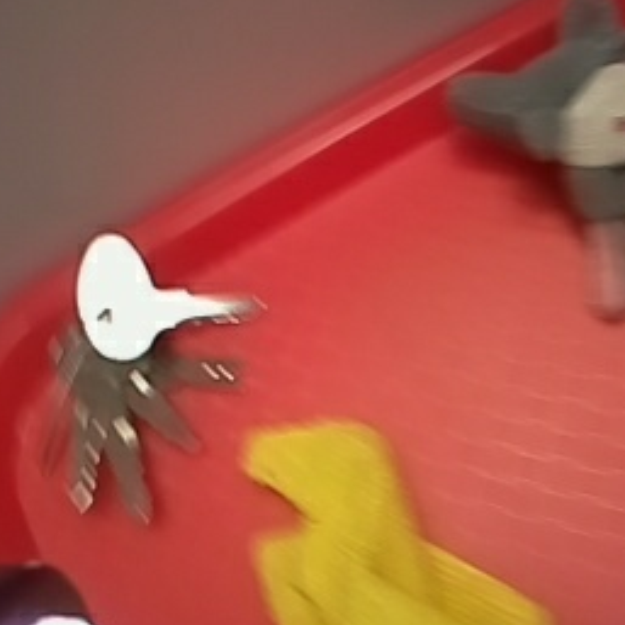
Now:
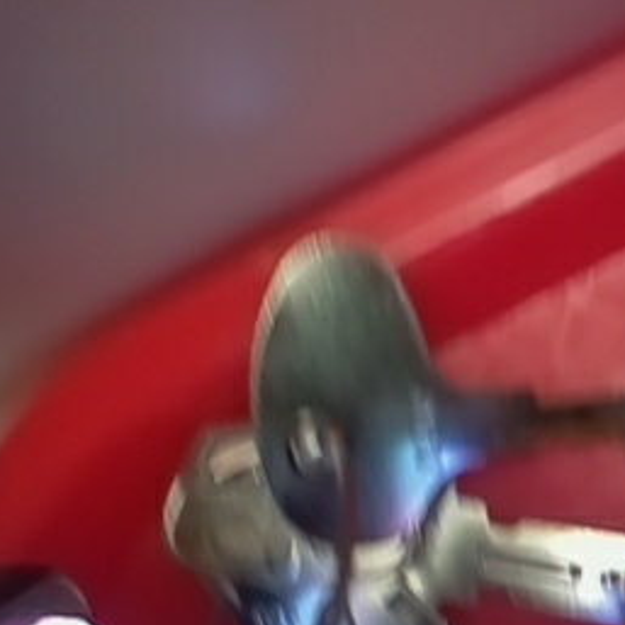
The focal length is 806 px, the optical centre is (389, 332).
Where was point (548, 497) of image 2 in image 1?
[209, 340]
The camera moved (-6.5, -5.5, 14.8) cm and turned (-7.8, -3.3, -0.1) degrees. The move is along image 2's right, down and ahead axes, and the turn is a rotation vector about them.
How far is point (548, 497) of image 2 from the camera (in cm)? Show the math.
In image 1: (209, 340)
Lens distortion: small
Corrected for the turn = (209, 340) rotated by (7.8, 3.3, 0.1) degrees = (256, 230)
Parallax in x = 256 − 548 = -292 px
Pixels from centre = 256 − 389 = -133 px
Depth = (focal length × move right − pixels from centre × move ahead) ÷ parallax = (806 × (-6.5) − (-133) × 14.8) ÷ (-292) = (-5239 − (-1968.4)) ÷ (-292) = -3270.6 ÷ (-292) = 11.2 cm
